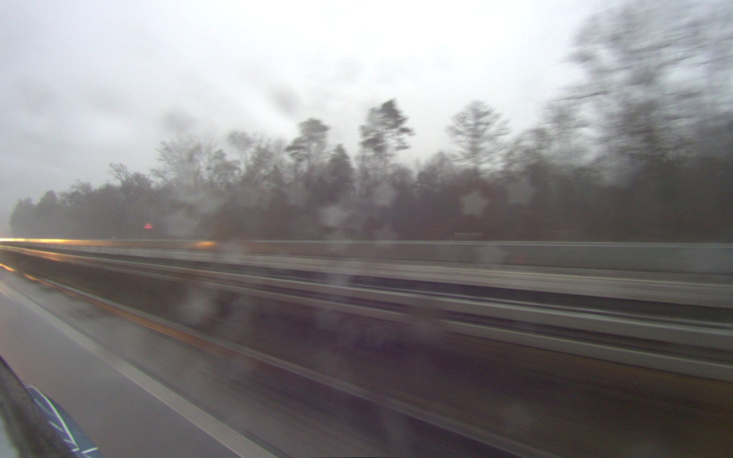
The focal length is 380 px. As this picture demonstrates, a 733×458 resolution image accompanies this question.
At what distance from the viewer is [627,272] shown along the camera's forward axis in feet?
9.49

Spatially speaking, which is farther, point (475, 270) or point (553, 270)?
point (475, 270)

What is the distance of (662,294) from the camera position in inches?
119

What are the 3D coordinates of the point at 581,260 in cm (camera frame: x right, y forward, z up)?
(173, 298, -25)

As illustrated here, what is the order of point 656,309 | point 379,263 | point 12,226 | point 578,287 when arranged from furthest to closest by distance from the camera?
1. point 12,226
2. point 379,263
3. point 578,287
4. point 656,309

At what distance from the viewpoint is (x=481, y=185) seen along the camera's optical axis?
31485 mm

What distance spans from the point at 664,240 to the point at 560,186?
166ft

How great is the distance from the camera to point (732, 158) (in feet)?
100

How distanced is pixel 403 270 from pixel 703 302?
2510mm

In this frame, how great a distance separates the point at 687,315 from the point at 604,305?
21.8 inches

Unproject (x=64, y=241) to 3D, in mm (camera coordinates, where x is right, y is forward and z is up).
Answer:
(-11347, 14579, -515)

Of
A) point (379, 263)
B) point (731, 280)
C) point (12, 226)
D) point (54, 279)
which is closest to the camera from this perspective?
point (731, 280)

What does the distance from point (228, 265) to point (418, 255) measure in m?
4.65

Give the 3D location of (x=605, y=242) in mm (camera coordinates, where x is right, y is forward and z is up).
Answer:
(1913, 2982, -113)

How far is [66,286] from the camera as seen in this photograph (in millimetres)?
10454

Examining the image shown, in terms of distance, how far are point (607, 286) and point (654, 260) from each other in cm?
48

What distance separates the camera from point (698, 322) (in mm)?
2749

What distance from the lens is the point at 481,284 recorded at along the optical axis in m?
3.98

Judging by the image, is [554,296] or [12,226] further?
[12,226]

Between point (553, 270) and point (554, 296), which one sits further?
point (554, 296)

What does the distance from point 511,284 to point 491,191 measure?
2831cm

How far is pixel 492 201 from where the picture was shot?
97.4ft

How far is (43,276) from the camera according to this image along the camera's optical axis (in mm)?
12845
